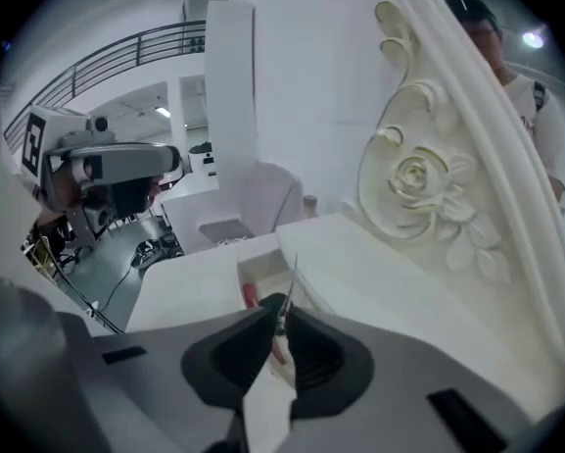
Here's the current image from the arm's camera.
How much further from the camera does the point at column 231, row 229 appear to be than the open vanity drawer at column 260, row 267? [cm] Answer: ~69.7 cm
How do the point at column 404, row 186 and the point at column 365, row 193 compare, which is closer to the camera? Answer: The point at column 404, row 186
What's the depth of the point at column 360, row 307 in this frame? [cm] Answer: ~11.1 cm
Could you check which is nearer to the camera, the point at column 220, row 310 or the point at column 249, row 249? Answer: The point at column 220, row 310
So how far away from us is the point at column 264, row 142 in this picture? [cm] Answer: ~65.1 cm
